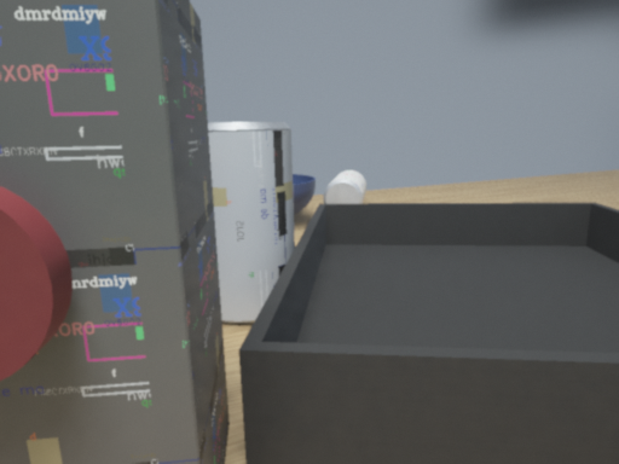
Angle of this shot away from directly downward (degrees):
77
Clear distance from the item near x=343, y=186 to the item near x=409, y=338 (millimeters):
151
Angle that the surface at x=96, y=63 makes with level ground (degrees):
90
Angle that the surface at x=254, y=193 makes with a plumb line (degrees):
0
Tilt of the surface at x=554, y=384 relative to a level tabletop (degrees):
90
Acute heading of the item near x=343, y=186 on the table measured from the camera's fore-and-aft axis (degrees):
10
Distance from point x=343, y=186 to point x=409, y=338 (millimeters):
362
